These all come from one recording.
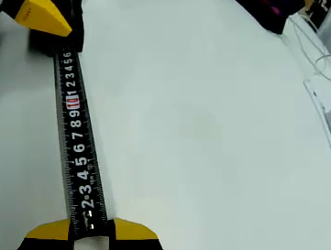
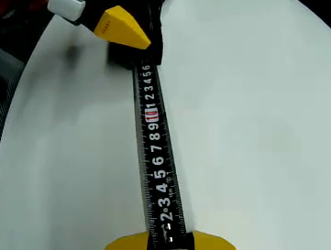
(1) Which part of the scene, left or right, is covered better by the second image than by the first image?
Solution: left
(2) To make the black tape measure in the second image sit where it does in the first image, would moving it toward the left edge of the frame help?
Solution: yes
